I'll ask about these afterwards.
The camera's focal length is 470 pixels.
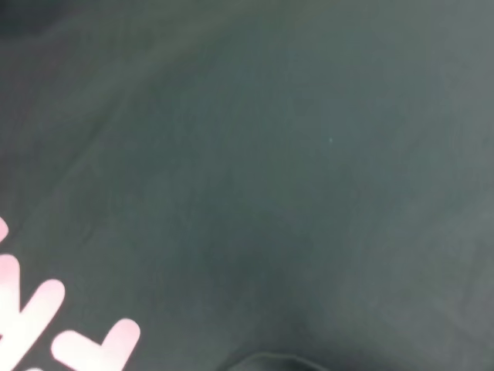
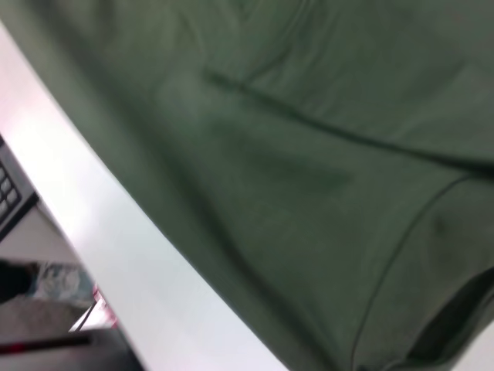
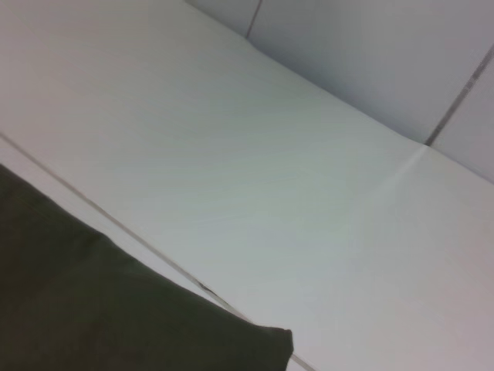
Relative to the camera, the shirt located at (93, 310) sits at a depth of 11.4 inches.
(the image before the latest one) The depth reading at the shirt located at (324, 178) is 9.8 inches.
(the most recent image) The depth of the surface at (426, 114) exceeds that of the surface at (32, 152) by 15.4 inches.
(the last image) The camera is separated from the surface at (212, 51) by 30.3 inches.
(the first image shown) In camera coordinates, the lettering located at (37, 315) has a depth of 7.8 inches.
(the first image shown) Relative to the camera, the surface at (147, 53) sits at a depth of 9.8 inches.
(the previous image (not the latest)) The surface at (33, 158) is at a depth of 12.8 inches.
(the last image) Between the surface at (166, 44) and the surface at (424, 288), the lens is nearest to the surface at (424, 288).
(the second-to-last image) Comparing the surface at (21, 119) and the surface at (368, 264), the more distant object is the surface at (21, 119).
